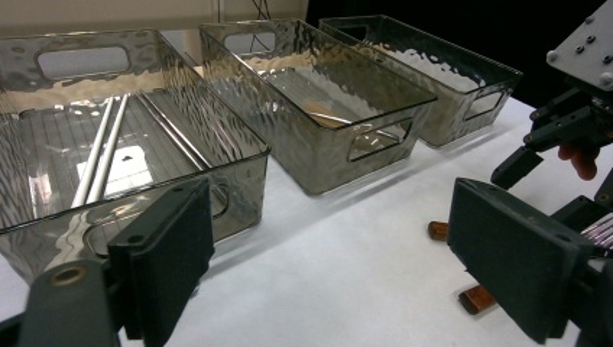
Tell me the distance between the camera and the spot at pixel (391, 165). Answer in millimetres. Roughly is fine.

348 millimeters

Compare the spot at pixel (32, 70) with the spot at pixel (284, 71): which one is closer to the camera?

The spot at pixel (32, 70)

What distance is the spot at pixel (210, 263) from the camera at (millimetres)? Roughly is fine.

227 millimeters

In this image, is the spot at pixel (295, 68) over 1200 millimeters away from the camera? Answer yes or no.

No

depth of the spot at pixel (574, 156)
Answer in millimetres. Roughly is fine.

270 millimeters

Judge whether the spot at pixel (417, 113) lies more than 600 millimeters away from the camera. Answer yes or no.

No

Length of the straight line joining the spot at pixel (284, 71) and the spot at pixel (574, 156) (millimetres)? Roughly is fine.

381 millimeters

Compute the norm of the vector from the spot at pixel (32, 70) to the spot at pixel (210, 263). Answer in millimetres. Roughly is fine.

287 millimeters

